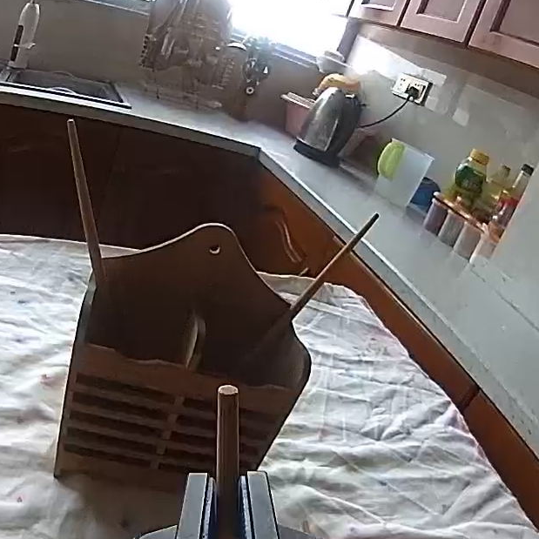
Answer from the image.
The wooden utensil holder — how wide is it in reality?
About 5.8 inches.

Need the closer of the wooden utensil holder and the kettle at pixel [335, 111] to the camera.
The wooden utensil holder is the nearer one.

